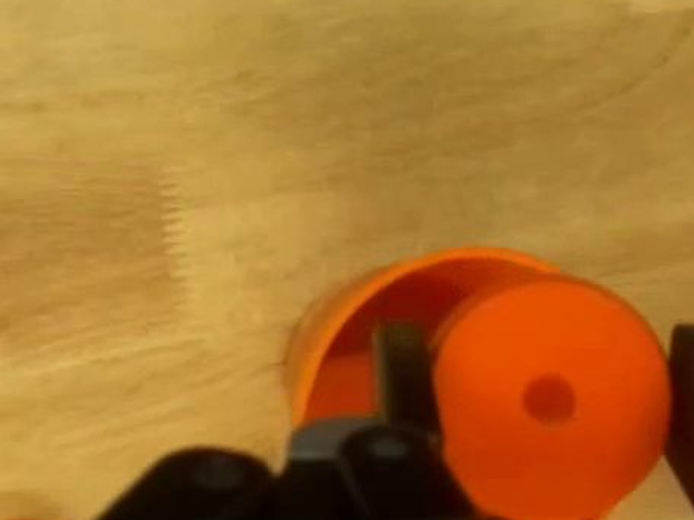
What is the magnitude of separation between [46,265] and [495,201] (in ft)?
0.420

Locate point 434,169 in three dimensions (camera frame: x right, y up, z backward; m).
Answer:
(0.025, 0.026, -0.322)

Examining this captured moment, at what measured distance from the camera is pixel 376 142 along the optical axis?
318 millimetres

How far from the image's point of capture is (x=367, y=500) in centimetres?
11.5

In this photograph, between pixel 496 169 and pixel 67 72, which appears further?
pixel 496 169

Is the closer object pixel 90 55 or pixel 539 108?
pixel 90 55

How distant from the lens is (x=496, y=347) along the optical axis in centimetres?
16.2

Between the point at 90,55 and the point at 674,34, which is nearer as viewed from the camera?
the point at 90,55

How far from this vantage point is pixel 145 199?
1.003 ft

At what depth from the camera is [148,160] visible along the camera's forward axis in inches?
12.02

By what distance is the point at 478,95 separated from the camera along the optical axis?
0.323 metres

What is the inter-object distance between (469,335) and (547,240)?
0.174m

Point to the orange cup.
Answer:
(329, 344)

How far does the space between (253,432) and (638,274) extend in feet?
0.407

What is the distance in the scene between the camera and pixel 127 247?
30.5 cm

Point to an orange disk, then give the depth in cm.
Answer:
(571, 459), 16.4 cm

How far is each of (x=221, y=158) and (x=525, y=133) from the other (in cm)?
8.9

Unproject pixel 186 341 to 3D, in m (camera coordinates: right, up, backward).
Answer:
(-0.045, -0.023, -0.310)

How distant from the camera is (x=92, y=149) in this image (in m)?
0.302
